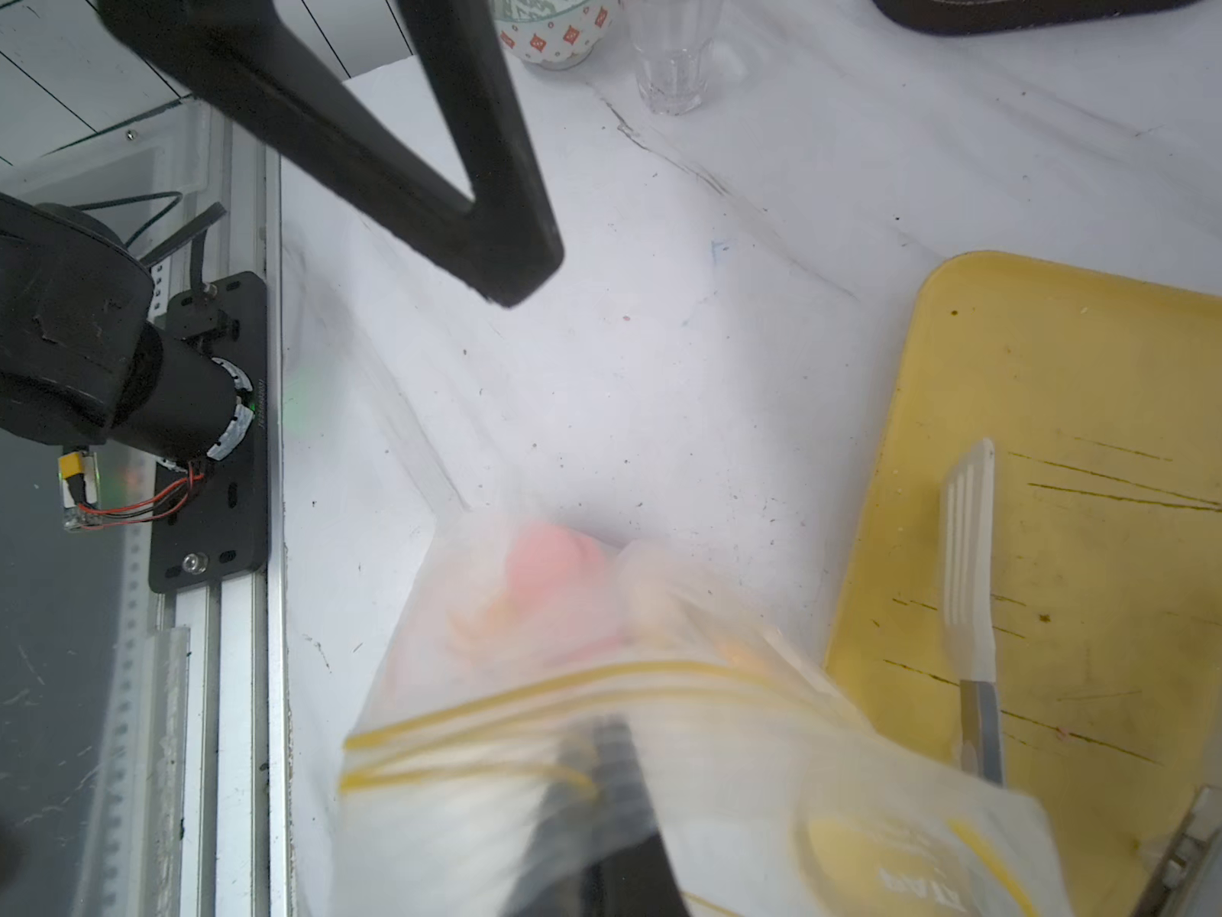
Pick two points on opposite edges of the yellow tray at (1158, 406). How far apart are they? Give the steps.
True size ~ 23.5 cm
Opposite edges: (1038, 798), (1168, 288)
Size in the image = sqrt((1168 - 1038)**2 + (798 - 288)**2) = 526 px
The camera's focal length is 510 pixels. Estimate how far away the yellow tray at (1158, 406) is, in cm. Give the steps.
Distance = focal length * true size / size in the image = 510 * 23.5 / 526 = 22.8 cm
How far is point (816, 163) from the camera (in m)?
0.32
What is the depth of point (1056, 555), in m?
0.23
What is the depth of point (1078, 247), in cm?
27.4
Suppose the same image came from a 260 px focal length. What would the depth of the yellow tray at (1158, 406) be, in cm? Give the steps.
Distance = focal length * true size / size in the image = 260 * 23.5 / 526 = 11.6 cm
